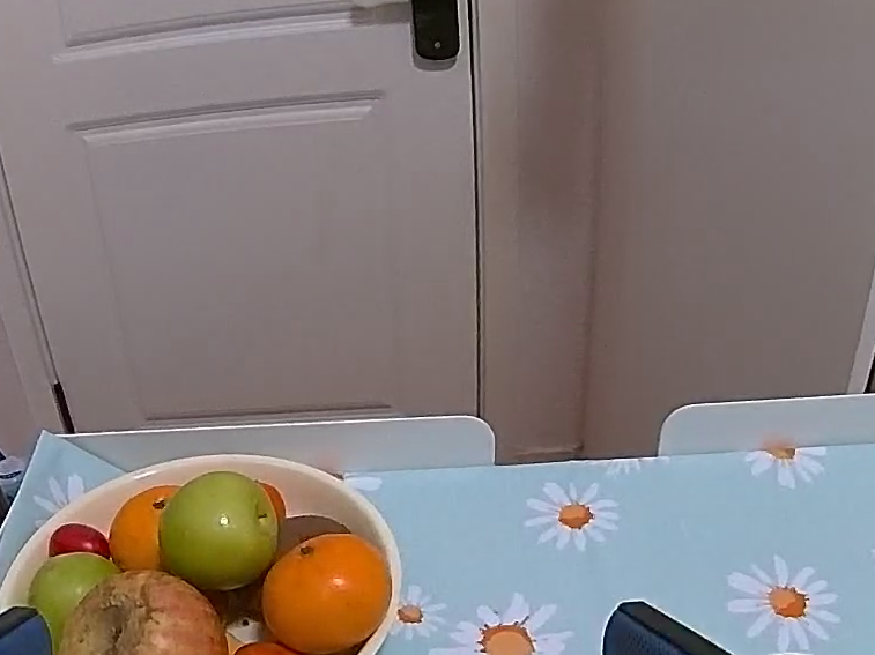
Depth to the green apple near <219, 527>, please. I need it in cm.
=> About 38.2 centimetres from the camera.
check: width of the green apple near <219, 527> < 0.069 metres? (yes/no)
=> yes
